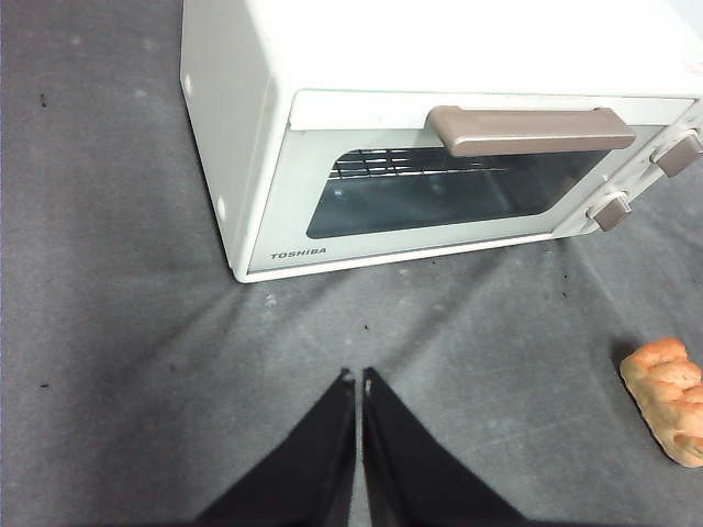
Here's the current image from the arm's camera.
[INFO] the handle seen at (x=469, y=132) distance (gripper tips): 155 millimetres.
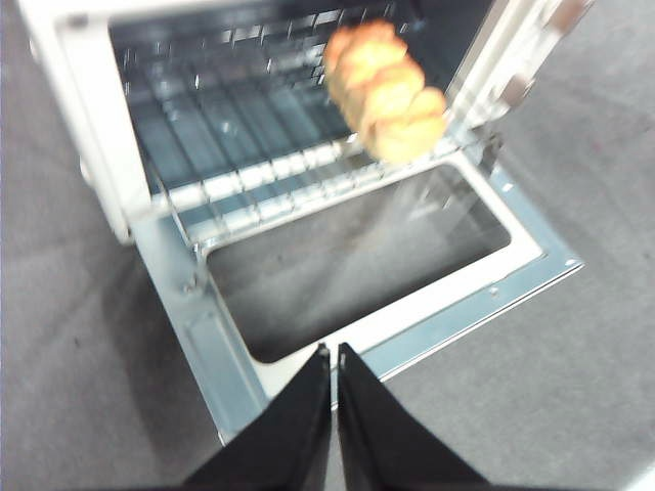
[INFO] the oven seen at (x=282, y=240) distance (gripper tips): 245 millimetres.
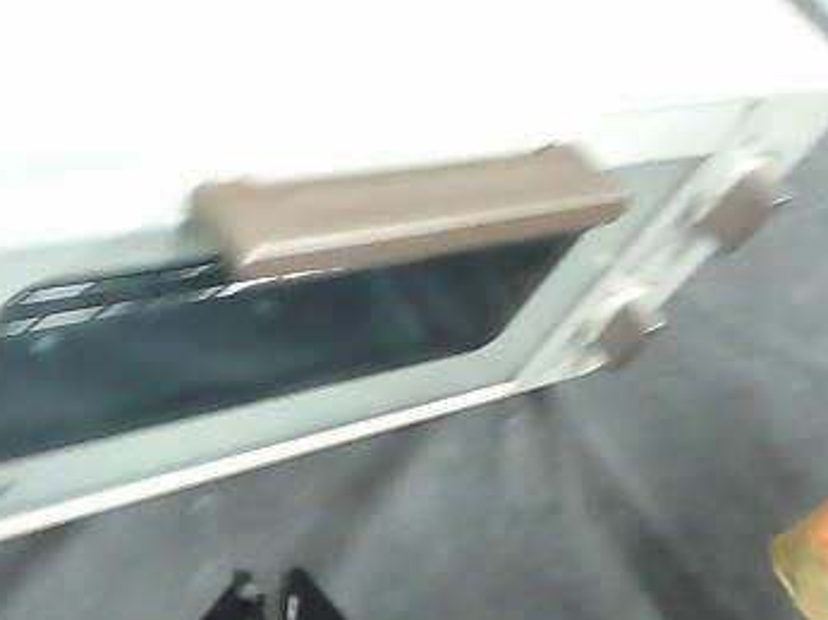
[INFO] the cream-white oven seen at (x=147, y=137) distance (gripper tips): 133 millimetres.
